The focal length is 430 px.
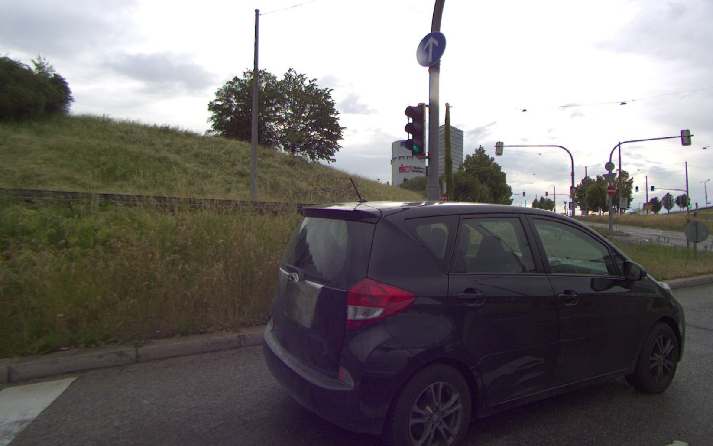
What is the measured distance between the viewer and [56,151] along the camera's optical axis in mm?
22142

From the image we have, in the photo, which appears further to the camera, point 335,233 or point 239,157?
point 239,157

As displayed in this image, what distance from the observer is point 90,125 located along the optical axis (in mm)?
28585

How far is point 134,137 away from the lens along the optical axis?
95.6ft

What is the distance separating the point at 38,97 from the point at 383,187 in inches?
1052

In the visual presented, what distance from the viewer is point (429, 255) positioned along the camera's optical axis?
3.83 meters

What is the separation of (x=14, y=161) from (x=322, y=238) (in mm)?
23605

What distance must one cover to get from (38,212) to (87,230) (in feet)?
2.30

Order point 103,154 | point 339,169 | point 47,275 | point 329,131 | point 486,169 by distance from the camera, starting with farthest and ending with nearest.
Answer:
point 486,169 > point 329,131 > point 339,169 > point 103,154 > point 47,275

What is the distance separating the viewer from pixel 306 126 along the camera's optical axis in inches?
1763

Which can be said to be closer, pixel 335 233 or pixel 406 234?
pixel 335 233

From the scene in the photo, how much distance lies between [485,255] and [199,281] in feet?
10.9

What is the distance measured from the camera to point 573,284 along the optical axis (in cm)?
338

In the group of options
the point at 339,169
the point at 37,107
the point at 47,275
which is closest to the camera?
the point at 47,275

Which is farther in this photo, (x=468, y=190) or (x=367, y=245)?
(x=468, y=190)

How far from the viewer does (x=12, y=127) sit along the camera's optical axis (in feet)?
78.8

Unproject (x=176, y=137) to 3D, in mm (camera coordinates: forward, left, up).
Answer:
(32960, 14187, 6483)

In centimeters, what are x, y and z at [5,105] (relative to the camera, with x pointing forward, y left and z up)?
(2461, 2096, 670)

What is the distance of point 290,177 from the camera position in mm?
31322

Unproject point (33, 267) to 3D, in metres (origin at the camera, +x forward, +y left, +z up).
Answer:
(4.98, 3.85, -0.51)

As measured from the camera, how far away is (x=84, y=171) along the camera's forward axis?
20.6m

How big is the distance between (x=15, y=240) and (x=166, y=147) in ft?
82.2

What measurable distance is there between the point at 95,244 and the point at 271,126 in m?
39.5
